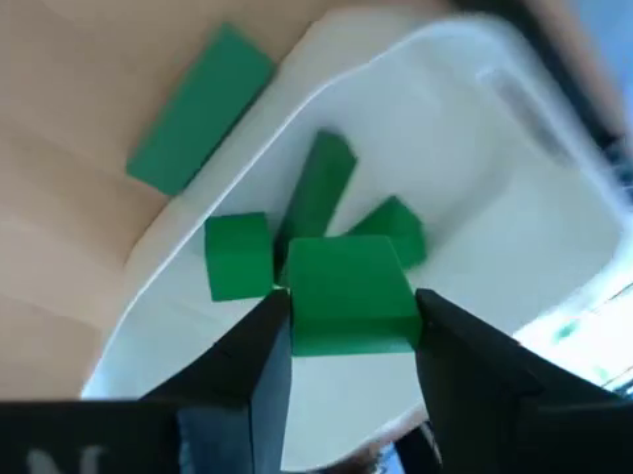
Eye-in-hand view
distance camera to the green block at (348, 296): 102 mm
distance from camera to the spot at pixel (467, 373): 70 mm
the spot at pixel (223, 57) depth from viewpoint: 175 mm
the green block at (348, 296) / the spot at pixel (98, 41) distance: 148 mm
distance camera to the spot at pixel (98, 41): 167 mm
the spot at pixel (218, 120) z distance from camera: 186 mm
